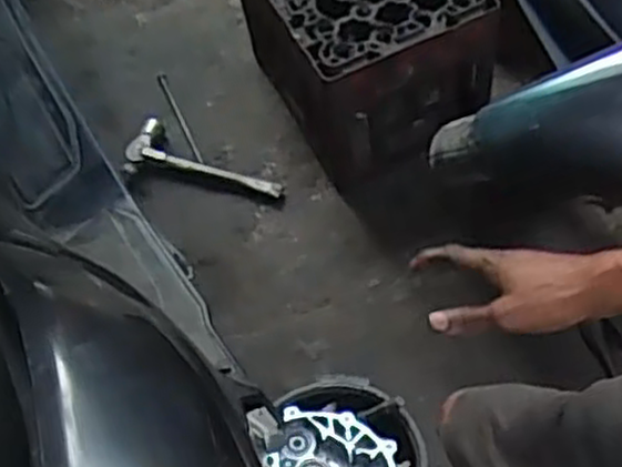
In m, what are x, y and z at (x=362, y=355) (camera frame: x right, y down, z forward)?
(0.080, 0.190, 1.266)

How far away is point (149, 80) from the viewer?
1694 millimetres

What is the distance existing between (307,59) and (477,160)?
0.351 meters

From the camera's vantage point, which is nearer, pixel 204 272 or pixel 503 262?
pixel 503 262

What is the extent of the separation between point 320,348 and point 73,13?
0.997 meters

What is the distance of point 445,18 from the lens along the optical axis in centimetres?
127.9

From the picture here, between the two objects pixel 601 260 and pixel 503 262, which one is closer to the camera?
pixel 601 260

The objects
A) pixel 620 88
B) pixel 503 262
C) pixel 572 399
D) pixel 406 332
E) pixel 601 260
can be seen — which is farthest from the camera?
pixel 406 332

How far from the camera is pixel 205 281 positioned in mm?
1390

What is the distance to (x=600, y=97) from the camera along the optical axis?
909 millimetres

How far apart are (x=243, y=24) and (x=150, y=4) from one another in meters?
0.265

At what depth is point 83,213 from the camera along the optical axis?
1.079 m

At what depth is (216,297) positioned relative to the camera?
136.4 cm

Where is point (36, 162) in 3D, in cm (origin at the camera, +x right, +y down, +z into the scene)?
(-34.6, -8.5, 108.4)

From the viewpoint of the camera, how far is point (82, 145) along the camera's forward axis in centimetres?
109.4

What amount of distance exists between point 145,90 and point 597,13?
2.718 feet

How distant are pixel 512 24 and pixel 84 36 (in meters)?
0.868

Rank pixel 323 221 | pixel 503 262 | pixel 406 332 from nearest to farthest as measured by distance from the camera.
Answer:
1. pixel 503 262
2. pixel 406 332
3. pixel 323 221

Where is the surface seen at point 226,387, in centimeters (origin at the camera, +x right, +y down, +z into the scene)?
(-6.9, 12.8, 67.3)

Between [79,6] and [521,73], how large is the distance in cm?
96.7

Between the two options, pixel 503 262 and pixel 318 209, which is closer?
pixel 503 262

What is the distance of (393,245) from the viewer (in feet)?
4.465

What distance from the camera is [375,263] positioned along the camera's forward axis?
1.352 m
